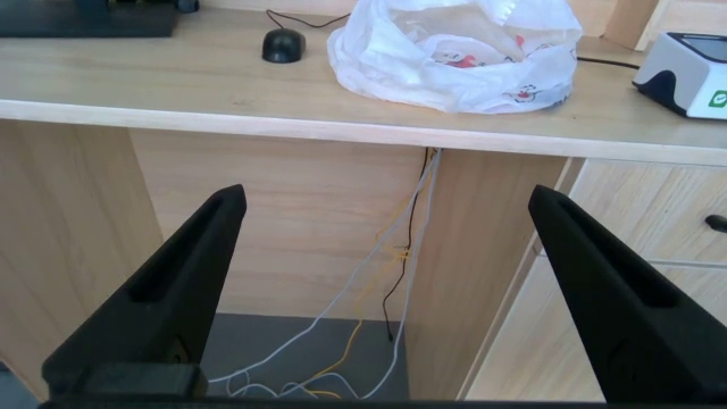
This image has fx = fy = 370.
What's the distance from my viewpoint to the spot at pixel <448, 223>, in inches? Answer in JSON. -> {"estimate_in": 30.0}
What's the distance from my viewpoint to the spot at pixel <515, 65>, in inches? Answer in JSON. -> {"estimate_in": 13.6}
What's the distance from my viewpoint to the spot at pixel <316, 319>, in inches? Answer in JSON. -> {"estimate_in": 47.9}
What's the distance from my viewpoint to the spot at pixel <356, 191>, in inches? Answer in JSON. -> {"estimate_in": 36.4}
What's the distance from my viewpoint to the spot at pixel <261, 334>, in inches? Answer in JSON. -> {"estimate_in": 46.6}
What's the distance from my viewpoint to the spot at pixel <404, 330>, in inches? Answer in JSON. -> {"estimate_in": 46.1}
